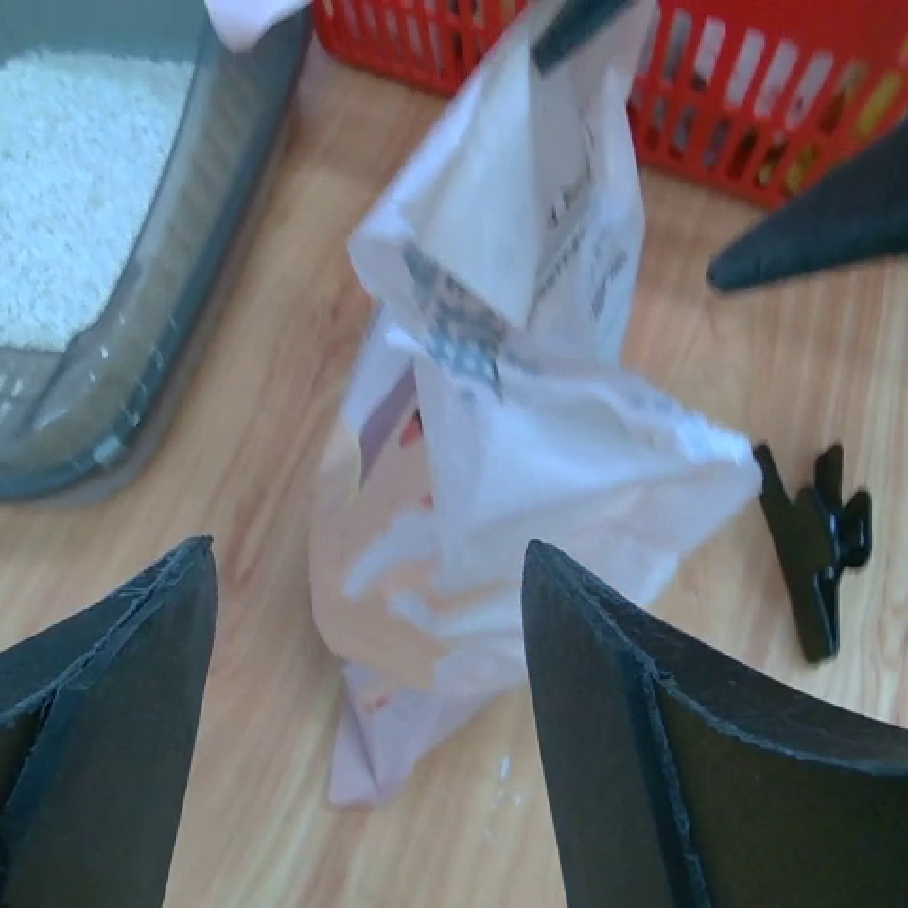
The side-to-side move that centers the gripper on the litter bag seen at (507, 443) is 0.033 m to the right.
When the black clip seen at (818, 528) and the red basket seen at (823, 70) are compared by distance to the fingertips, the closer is the black clip.
